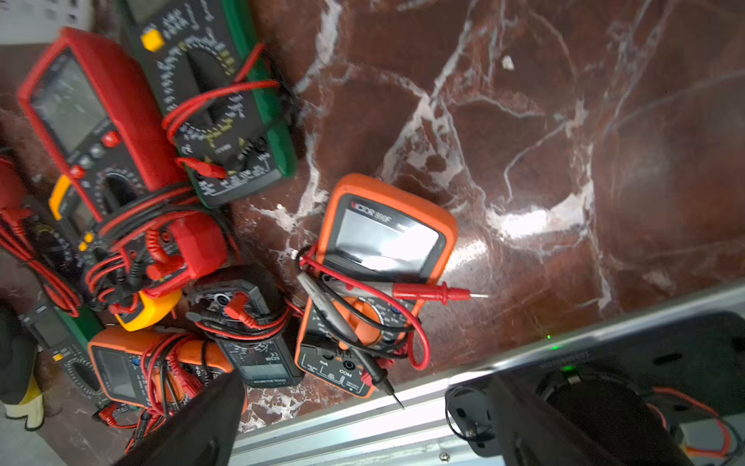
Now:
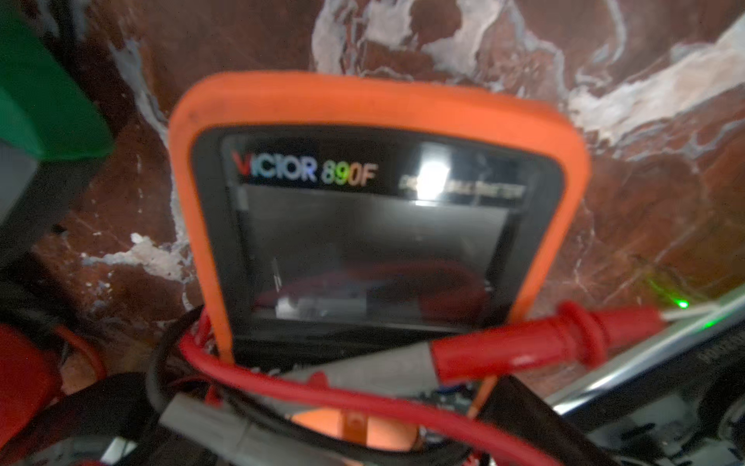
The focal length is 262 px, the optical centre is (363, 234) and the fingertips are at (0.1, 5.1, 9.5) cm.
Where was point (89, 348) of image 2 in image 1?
[236, 248]
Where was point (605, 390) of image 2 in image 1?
[495, 370]
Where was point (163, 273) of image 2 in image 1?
[283, 226]
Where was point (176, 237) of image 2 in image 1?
[297, 212]
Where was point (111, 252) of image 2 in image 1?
[265, 208]
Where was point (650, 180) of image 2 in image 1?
[520, 260]
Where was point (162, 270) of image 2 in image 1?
[284, 225]
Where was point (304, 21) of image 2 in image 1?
[384, 147]
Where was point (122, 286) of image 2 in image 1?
[261, 225]
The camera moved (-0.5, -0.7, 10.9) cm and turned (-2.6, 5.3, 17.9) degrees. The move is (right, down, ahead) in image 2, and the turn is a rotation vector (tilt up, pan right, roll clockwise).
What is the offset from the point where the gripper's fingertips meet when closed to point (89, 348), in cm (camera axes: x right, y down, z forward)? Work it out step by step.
In image 1: (236, 248)
Lens distortion: small
Corrected for the turn = (236, 248) rotated by (2.6, -5.3, -17.9) degrees = (215, 281)
Shift in x = 215 - 89 = 126 px
Pixels from centre = 215 - 363 = -148 px
Depth = (focal length * move right - pixels from centre * move ahead) / shift = (262 * (-0.5) - (-148) * 10.9) / 126 = (-131 - (-1613.2)) / 126 = 1482.2 / 126 = 11.8 cm
Right of the camera ~ -12.4 cm
Down from the camera ~ 4.8 cm
From the fingertips = (right, down, depth) - fingertips = (-12.4, 4.8, 11.8) - (0.1, 5.1, 9.5) = (-12.5, -0.3, 2.3) cm
Is that point where the fingertips would close? no
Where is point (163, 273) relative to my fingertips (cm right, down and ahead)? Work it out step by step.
In image 1: (283, 226)
Lens distortion: small
Corrected for the turn = (283, 226) rotated by (2.6, -5.3, -17.9) degrees = (256, 243)
Shift in x = 256 - 163 = 93 px
Pixels from centre = 256 - 363 = -107 px
Depth = (focal length * move right - pixels from centre * move ahead) / shift = (262 * (-0.5) - (-107) * 10.9) / 93 = (-131 - (-1166.3)) / 93 = 1035.3 / 93 = 11.1 cm
Right of the camera = (x - centre x) * depth / focal length = (163 - 363) * 11.1 / 262 = -8.5 cm
Down from the camera = (y - centre y) * depth / focal length = (273 - 234) * 11.1 / 262 = 1.7 cm
From the fingertips = (right, down, depth) - fingertips = (-8.5, 1.7, 11.1) - (0.1, 5.1, 9.5) = (-8.6, -3.4, 1.6) cm
Is that point where the fingertips would close? no
